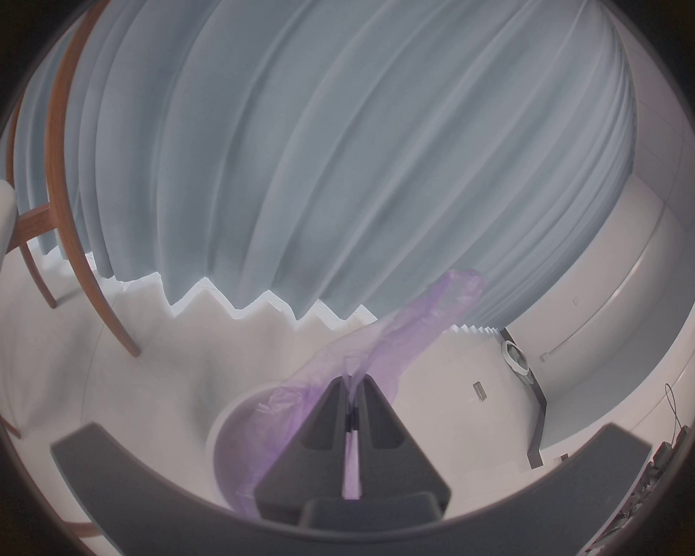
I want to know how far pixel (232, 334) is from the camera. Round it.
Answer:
0.47m.
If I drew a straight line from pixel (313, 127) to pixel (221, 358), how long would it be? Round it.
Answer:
0.55m.
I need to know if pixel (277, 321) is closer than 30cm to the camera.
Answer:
Nope.
